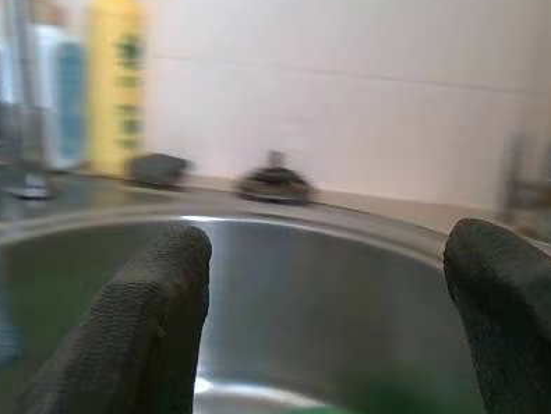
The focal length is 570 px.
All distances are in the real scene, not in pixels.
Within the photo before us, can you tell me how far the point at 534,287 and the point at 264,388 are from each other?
0.44 metres

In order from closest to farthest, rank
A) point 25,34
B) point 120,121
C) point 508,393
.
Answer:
point 508,393, point 25,34, point 120,121

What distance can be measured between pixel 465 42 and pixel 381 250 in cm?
21.5

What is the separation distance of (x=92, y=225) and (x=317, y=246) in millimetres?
183

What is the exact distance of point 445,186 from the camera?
554 millimetres

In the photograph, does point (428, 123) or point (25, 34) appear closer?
point (25, 34)

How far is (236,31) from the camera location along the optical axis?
53.5cm

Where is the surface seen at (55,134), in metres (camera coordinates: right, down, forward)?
(-0.202, -0.067, 0.521)

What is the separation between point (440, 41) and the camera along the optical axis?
519 millimetres

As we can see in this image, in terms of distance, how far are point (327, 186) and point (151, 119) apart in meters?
0.19

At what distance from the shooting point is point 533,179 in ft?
1.76

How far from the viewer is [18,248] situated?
40.5 centimetres

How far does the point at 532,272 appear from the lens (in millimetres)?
75

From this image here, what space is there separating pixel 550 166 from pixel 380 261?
16.0 centimetres

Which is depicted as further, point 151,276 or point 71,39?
point 71,39

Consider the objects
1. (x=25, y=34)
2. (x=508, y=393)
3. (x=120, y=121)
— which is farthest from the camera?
(x=120, y=121)

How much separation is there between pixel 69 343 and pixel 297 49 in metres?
0.50

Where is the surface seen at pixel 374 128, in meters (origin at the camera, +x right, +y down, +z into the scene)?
(0.096, -0.076, 0.547)

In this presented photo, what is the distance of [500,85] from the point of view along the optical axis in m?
0.52

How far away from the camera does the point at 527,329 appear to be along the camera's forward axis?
6.8 cm

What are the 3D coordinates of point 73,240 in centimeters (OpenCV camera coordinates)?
(-15.7, 2.6, 44.0)

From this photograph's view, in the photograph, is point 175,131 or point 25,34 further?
point 175,131

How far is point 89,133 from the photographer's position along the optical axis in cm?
53.8
